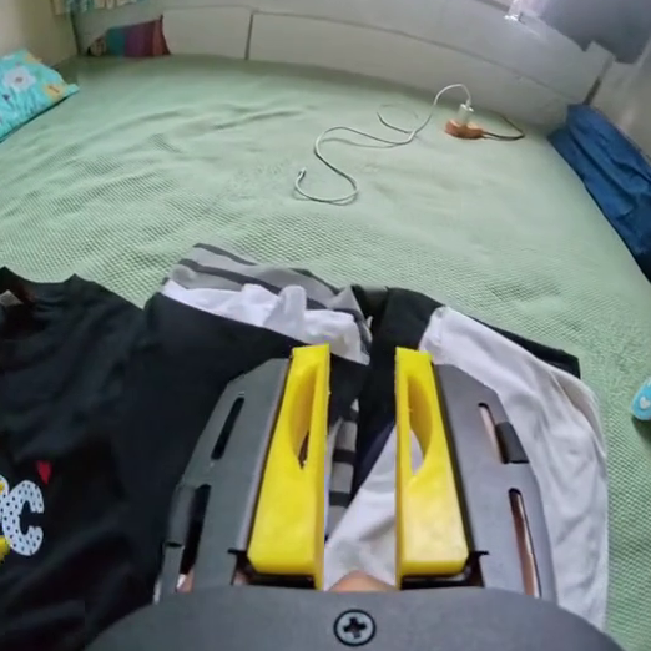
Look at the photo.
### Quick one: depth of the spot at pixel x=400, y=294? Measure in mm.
346 mm

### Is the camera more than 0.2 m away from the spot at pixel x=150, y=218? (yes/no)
yes

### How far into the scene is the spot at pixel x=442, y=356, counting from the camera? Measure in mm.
289 mm

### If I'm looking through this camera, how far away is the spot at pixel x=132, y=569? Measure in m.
0.195 m

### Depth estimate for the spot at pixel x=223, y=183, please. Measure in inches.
22.0 in

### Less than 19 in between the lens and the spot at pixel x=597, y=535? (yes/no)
yes

